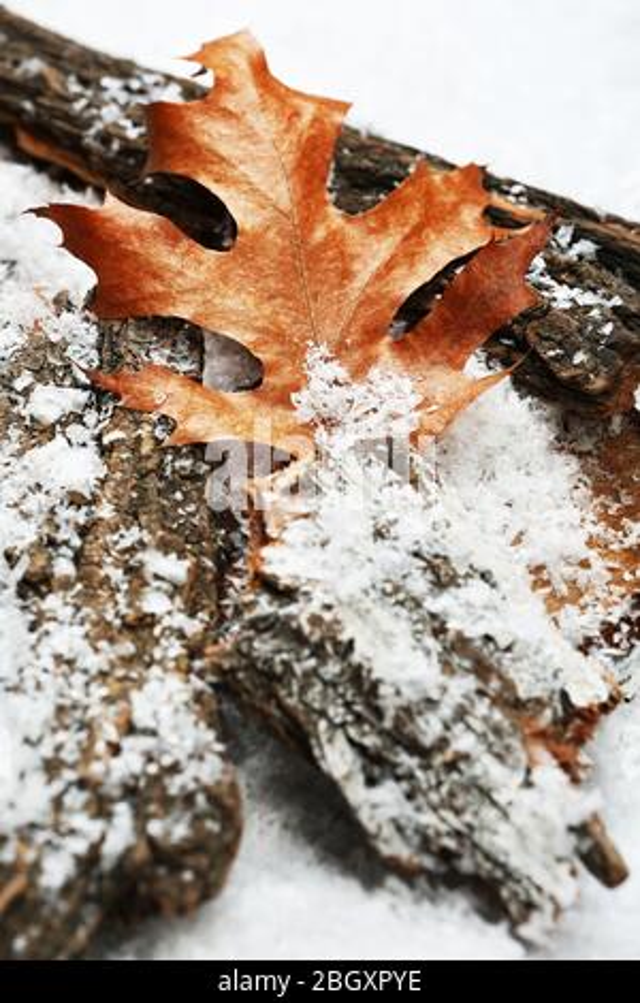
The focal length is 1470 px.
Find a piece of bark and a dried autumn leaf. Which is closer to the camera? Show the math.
Piece of bark: pixel (427, 701), depth ≈ 29.8 cm
Dried autumn leaf: pixel (297, 259), depth ≈ 33.9 cm
Compare the depths: 29.8 < 33.9
Answer: piece of bark
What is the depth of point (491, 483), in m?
0.344
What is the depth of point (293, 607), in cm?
30.2
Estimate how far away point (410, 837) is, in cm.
29.2
